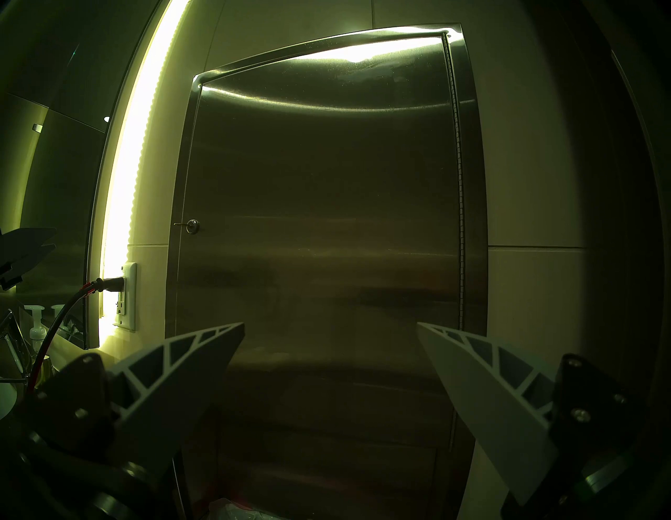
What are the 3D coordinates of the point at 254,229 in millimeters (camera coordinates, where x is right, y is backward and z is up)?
(-101, -335, 37)

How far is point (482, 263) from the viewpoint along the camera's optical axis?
258 millimetres

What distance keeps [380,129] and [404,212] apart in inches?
4.23

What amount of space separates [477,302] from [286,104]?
348mm

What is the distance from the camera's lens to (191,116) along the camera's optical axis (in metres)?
0.389

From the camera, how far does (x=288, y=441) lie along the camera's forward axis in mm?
301

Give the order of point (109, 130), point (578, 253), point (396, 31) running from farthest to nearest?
point (109, 130), point (396, 31), point (578, 253)

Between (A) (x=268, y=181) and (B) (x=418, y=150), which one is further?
(A) (x=268, y=181)

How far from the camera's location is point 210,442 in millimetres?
336

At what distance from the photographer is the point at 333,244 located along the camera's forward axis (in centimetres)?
30.3

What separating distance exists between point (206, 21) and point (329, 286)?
58.5cm

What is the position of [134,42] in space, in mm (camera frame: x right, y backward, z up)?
(-413, -397, 451)

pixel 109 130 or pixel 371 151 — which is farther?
pixel 109 130

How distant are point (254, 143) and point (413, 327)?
0.316 m

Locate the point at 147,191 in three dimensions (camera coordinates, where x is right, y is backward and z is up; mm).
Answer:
(-322, -412, 117)

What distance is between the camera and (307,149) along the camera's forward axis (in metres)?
0.322

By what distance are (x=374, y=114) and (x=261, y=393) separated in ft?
1.248

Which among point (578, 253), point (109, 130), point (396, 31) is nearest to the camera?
point (578, 253)

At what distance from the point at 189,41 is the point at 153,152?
25.0 centimetres

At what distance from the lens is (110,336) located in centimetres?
42.3

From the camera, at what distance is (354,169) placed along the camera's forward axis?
302mm

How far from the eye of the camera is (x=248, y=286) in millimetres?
332

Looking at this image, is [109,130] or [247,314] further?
[109,130]
